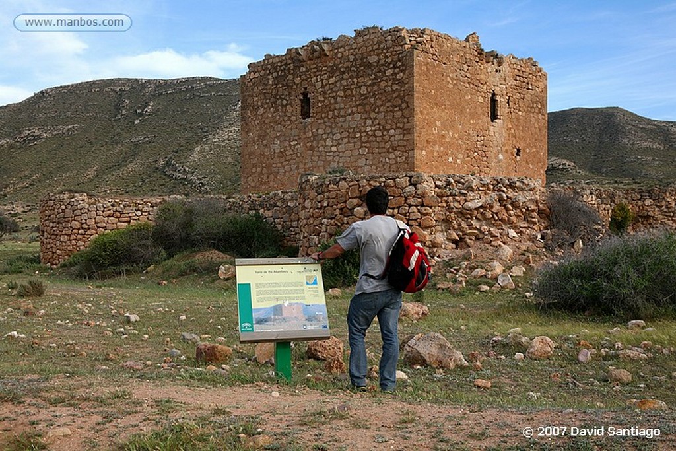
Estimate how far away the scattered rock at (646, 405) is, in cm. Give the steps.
Endpoints: (629, 404), (665, 403)
Real size ≈ 24.3 cm
Apparent size = √((665 - 629)² + (404 - 403)²) = 36 px
Focal length ≈ 680 px
Depth = focal length · real size / apparent size = 680 · 24.3 / 36 = 459.0 cm
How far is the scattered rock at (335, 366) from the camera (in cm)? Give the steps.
Endpoints: (324, 367), (346, 367)
Real size ≈ 18.2 cm
Apparent size = 346 - 324 = 22 px
Depth = focal length · real size / apparent size = 680 · 18.2 / 22 = 562.5 cm
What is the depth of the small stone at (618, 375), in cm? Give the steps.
Endpoints: (607, 373), (632, 378)
Real size ≈ 20.8 cm
Apparent size = √((632 - 607)² + (378 - 373)²) = 25 px
Depth = focal length · real size / apparent size = 680 · 20.8 / 25 = 565.8 cm
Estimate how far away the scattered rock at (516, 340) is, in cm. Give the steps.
Endpoints: (506, 338), (529, 342)
Real size ≈ 23.9 cm
Apparent size = √((529 - 506)² + (342 - 338)²) = 23 px
Depth = focal length · real size / apparent size = 680 · 23.9 / 23 = 706.6 cm
